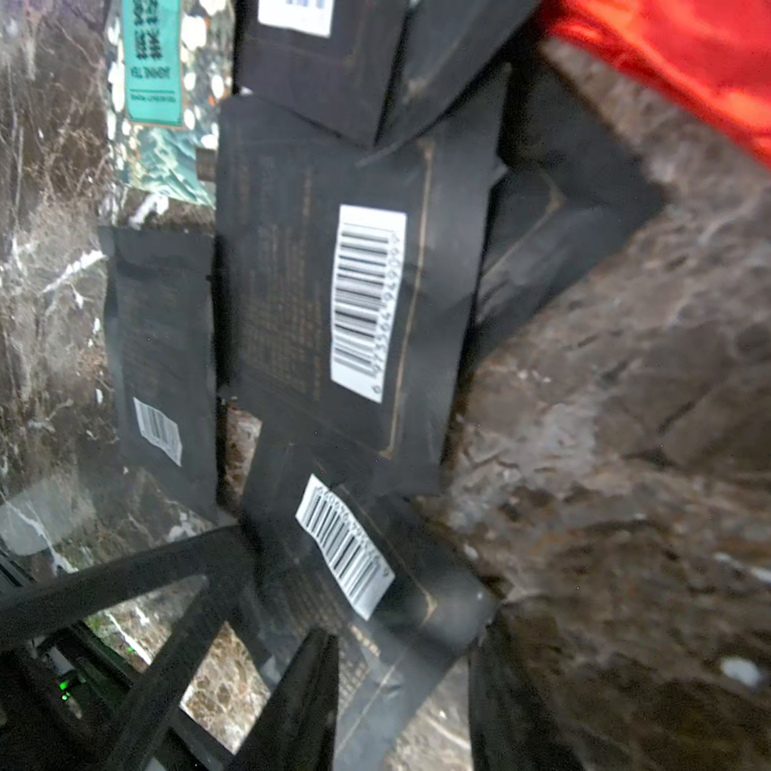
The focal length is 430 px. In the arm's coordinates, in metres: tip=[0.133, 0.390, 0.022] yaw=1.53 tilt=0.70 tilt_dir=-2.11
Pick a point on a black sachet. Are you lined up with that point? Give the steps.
Black sachet: pixel (349, 554)
Going straight down, the gripper lands at: (426, 616)
Error right in the image ≈ -0.024 m
Error up in the image ≈ 0.007 m
Image right, in the arm's axes = (cos(yaw), sin(yaw)) = (cos(1.53), sin(1.53)) = (0.041, 0.999)
Image up, in the arm's axes = (-sin(yaw), cos(yaw)) = (-0.999, 0.041)
Move = error right × image right + error up × image up = -0.024 × (0.041, 0.999) + 0.007 × (-0.999, 0.041) = (-0.008, -0.024) m
New position = tip + move = (0.133, 0.390) + (-0.008, -0.024) = (0.125, 0.366) m
Distance to move = √((-0.008)² + (-0.024)²) = 0.025 m
Lined up (within 0.02 m)? 0.025 ≥ 0.02, so no
